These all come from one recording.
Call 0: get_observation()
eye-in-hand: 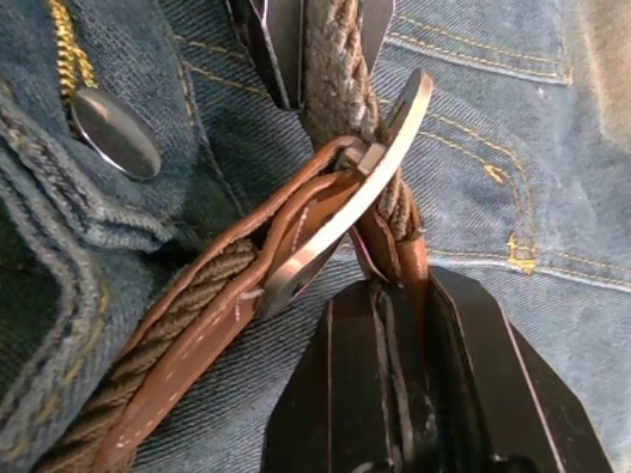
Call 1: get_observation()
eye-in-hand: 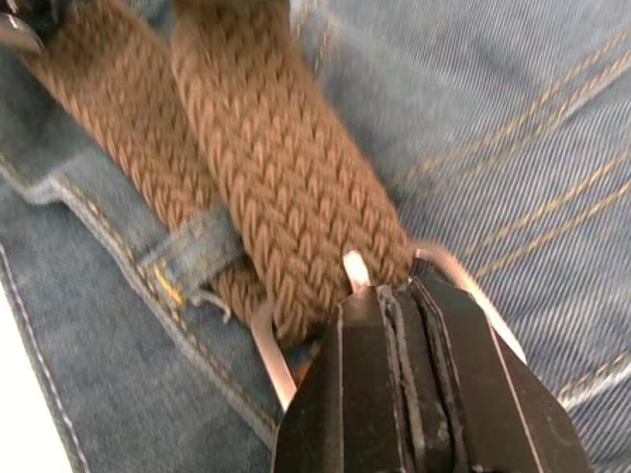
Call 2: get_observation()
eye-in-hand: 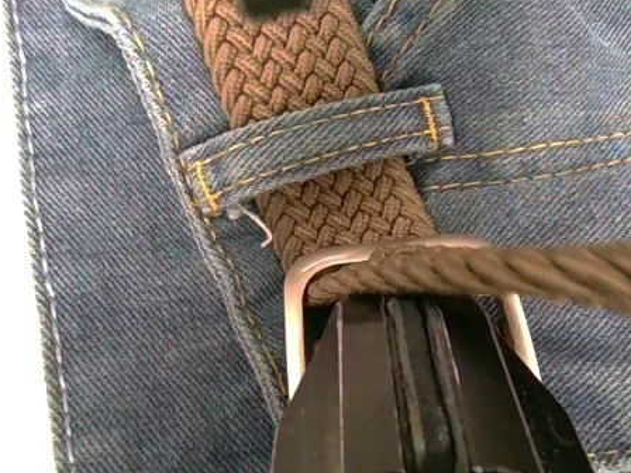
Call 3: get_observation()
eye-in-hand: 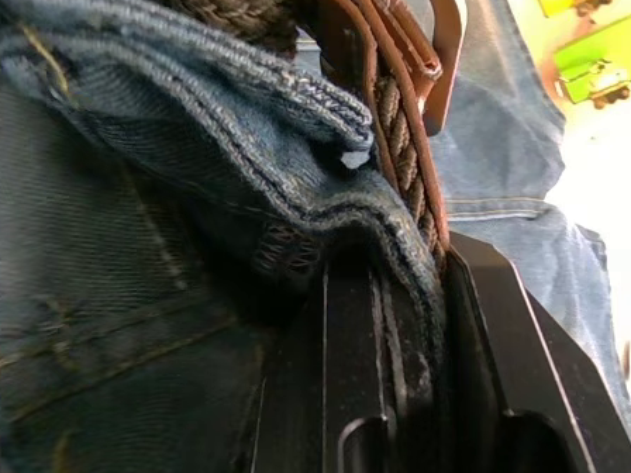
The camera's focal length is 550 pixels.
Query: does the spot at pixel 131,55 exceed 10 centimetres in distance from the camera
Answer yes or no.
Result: no
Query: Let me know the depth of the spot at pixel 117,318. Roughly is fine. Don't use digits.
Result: ten centimetres
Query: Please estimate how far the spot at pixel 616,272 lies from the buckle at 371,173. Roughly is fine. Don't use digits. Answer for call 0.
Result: seventeen centimetres
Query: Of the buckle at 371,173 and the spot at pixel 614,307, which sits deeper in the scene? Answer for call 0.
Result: the spot at pixel 614,307
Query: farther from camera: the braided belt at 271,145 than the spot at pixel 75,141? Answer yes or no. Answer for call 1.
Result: no
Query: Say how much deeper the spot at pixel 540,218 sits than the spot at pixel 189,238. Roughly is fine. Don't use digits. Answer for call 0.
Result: nine centimetres
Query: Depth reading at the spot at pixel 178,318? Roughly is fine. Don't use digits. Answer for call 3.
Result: ten centimetres
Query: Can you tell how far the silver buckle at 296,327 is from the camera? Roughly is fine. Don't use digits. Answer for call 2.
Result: nine centimetres
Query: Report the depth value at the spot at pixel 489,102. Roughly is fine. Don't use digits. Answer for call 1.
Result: fifteen centimetres
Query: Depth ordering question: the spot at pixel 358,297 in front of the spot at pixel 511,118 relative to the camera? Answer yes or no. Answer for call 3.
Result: yes
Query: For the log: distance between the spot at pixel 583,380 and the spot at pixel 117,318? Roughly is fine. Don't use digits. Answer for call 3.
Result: seven centimetres
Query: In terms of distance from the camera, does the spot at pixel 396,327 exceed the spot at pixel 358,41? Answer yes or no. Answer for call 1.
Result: no
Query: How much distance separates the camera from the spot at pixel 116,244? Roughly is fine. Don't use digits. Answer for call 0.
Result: eight centimetres
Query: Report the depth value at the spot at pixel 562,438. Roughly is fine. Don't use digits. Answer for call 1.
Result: six centimetres
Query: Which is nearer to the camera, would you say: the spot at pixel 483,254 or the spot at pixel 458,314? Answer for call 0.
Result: the spot at pixel 458,314
